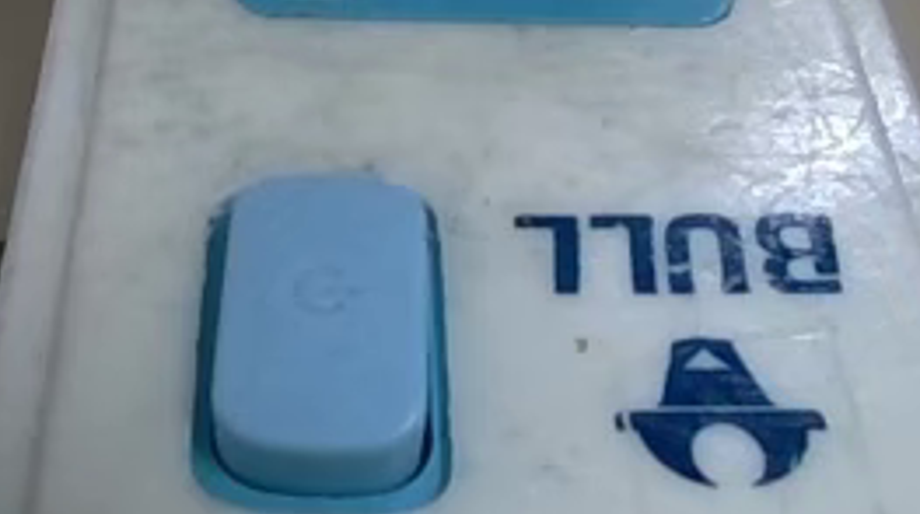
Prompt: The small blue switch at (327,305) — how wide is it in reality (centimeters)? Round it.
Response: Roughly 1 centimeter

